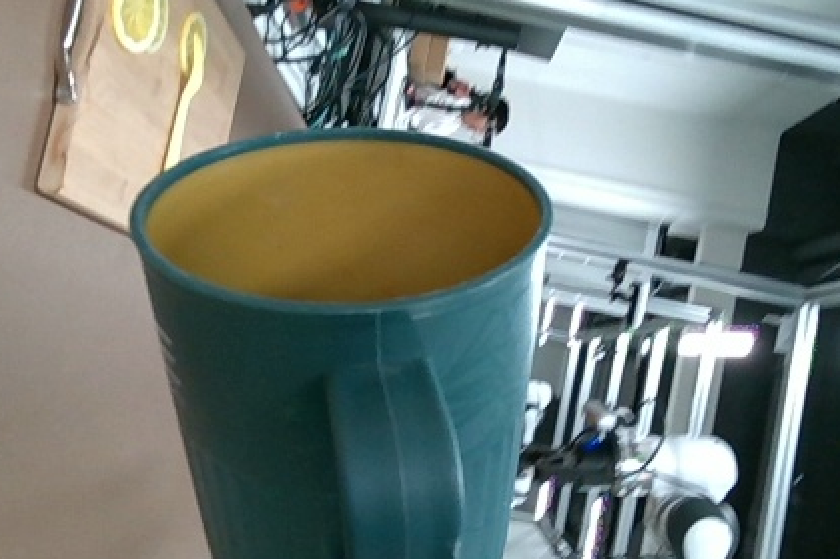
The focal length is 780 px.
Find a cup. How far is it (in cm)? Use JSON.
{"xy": [343, 373], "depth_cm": 11.7}
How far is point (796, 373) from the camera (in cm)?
164.1
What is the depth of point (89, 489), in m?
0.704
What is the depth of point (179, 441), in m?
0.949
